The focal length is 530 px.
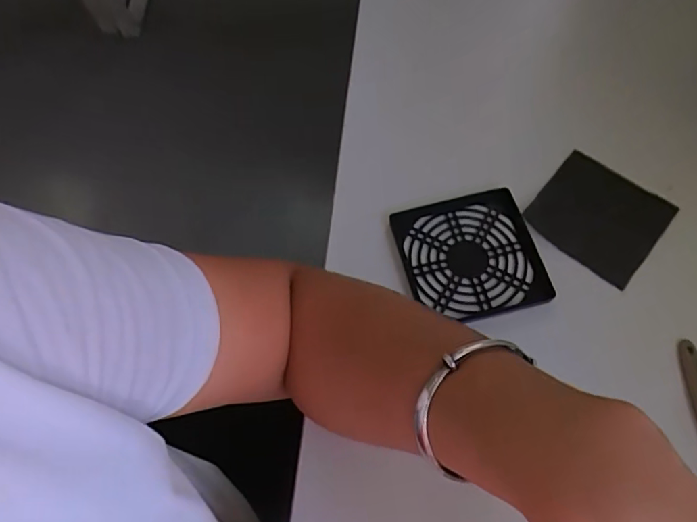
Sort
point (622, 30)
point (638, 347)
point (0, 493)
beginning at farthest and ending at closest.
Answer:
point (622, 30) → point (638, 347) → point (0, 493)

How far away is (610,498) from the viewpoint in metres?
0.15

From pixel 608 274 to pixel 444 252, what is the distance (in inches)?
4.77

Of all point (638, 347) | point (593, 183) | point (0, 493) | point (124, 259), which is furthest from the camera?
point (593, 183)

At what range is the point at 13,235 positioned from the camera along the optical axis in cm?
18.7

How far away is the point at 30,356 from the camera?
0.17 metres

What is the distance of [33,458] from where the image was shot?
6.78 inches

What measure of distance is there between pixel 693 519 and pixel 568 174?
0.33m

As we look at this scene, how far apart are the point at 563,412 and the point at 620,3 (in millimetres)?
629

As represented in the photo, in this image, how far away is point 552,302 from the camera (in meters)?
0.38

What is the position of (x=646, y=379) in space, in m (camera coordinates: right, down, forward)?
(0.201, 0.080, 0.352)

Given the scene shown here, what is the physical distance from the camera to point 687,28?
64.6 cm

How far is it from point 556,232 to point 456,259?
81mm

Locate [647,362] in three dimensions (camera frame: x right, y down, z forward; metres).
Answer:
(0.203, 0.070, 0.356)

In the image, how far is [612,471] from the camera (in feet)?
0.53

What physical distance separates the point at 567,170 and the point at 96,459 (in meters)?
0.39

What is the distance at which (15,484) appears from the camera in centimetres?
16.8

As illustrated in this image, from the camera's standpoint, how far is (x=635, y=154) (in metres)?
0.80

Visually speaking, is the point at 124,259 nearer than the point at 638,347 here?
Yes

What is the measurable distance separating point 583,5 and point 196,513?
678 mm

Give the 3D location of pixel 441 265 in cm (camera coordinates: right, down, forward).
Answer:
(7.0, 0.4, 40.0)

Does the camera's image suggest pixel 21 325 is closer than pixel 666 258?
Yes
